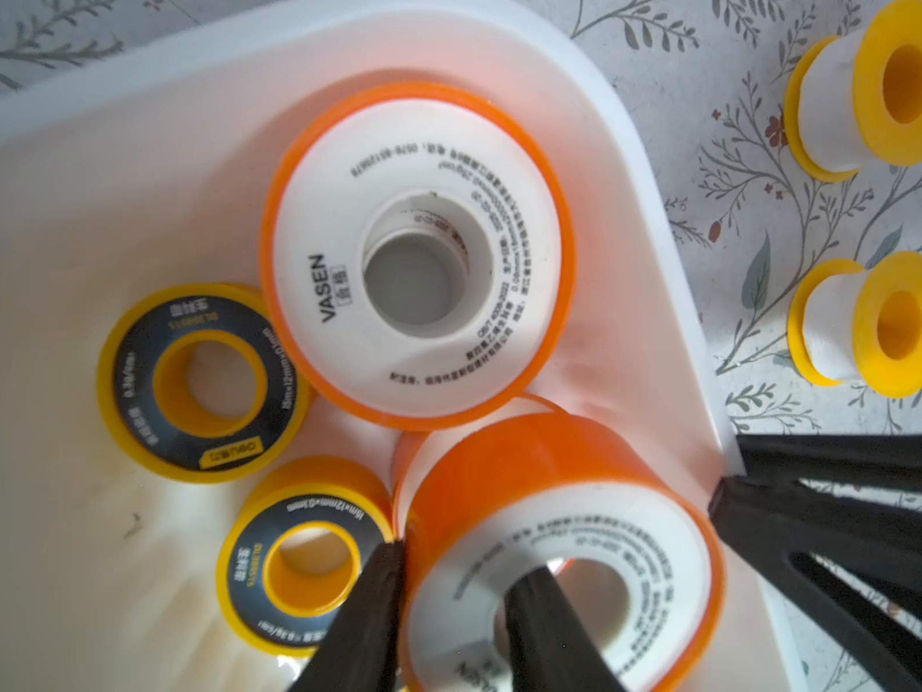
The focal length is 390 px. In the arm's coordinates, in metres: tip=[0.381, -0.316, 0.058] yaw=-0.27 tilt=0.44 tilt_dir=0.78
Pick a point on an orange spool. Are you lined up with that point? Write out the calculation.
Orange spool: at (543, 488)
Going straight down, the gripper lands at: (465, 561)
Gap right in the picture ≈ 0.009 m
Gap up in the picture ≈ 0.027 m
Picture right, in the arm's axes = (cos(yaw), sin(yaw)) = (cos(-0.27), sin(-0.27)) = (0.964, -0.267)
Picture up, in the arm's axes = (-sin(yaw), cos(yaw)) = (0.267, 0.964)
Move = gap right × picture right + gap up × picture up = 0.009 × (0.964, -0.267) + 0.027 × (0.267, 0.964) = (0.016, 0.024) m
Target = tip + move = (0.381, -0.316) + (0.016, 0.024) = (0.397, -0.292) m
Distance to move = √(0.016² + 0.024²) = 0.029 m
Lined up (within 0.02 m)? 0.029 ≥ 0.02, so no
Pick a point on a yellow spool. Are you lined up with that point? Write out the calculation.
Yellow spool: at (278, 601)
Going straight down, the gripper lands at: (465, 561)
Gap right in the picture ≈ -0.051 m
Gap up in the picture ≈ -0.027 m
Picture right, in the arm's axes = (cos(yaw), sin(yaw)) = (cos(-0.27), sin(-0.27)) = (0.964, -0.267)
Picture up, in the arm's axes = (-sin(yaw), cos(yaw)) = (0.267, 0.964)
Move = gap right × picture right + gap up × picture up = -0.051 × (0.964, -0.267) + (-0.027) × (0.267, 0.964) = (-0.056, -0.012) m
Target = tip + move = (0.381, -0.316) + (-0.056, -0.012) = (0.325, -0.328) m
Distance to move = √((-0.056)² + (-0.012)²) = 0.057 m
Lined up (within 0.02 m)? 0.057 ≥ 0.02, so no
